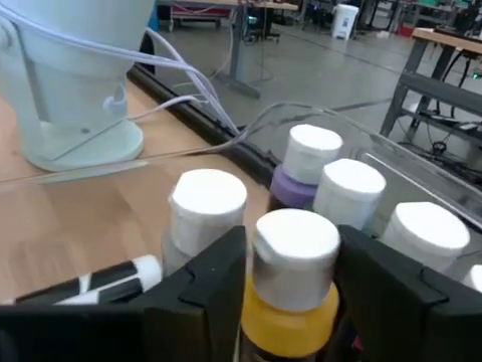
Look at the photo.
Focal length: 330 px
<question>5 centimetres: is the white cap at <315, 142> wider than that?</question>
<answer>Nope.</answer>
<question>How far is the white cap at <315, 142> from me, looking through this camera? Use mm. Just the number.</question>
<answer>162</answer>
